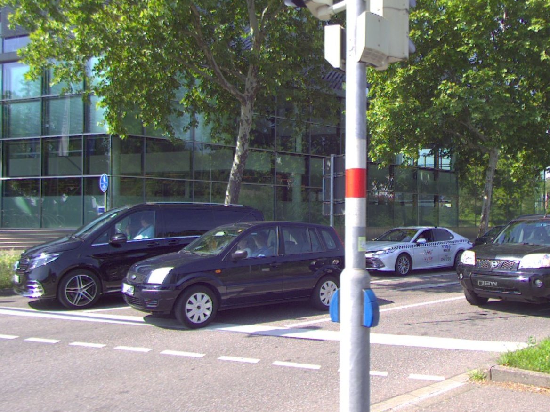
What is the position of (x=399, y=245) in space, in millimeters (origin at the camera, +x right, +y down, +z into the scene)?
(3676, 1120, 13560)

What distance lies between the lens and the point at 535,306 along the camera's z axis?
7507 mm

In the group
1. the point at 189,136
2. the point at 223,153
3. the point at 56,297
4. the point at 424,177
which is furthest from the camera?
the point at 424,177

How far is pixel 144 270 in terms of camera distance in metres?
6.82

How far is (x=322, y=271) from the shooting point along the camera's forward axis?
8057 mm

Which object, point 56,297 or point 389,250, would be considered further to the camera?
point 389,250

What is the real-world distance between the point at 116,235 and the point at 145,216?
859 millimetres

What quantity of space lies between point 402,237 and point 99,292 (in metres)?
8.58

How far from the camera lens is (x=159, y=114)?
57.1 feet

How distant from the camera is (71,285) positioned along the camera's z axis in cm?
825

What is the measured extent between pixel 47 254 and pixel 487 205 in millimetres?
22058

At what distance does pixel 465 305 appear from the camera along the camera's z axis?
25.5 feet

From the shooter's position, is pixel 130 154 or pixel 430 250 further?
pixel 130 154

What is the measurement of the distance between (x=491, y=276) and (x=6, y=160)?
47.4 meters

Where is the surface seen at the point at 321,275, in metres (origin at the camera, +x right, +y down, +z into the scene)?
(0.83, 1.18, 8.07)

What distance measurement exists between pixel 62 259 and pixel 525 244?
7.89 m

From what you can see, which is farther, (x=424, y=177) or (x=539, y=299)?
(x=424, y=177)

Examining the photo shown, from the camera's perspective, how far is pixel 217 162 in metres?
34.2

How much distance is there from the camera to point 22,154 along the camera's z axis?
1808 inches

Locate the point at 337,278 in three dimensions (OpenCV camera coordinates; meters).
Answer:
(1.13, 1.25, 8.24)

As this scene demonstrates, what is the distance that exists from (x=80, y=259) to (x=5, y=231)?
15052 mm

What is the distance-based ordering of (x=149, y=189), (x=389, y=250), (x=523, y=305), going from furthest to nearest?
(x=149, y=189)
(x=389, y=250)
(x=523, y=305)

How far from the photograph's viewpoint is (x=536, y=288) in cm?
711
